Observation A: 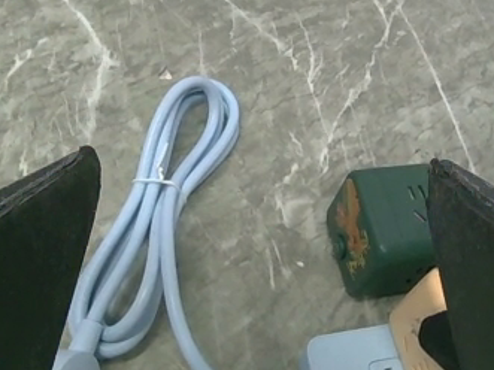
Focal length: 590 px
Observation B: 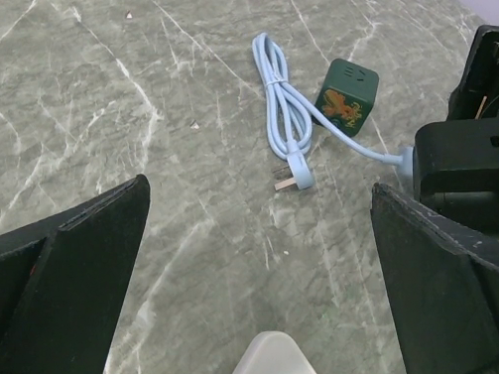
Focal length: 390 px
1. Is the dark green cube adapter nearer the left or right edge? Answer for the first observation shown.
right
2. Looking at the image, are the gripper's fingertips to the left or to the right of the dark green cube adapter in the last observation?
left
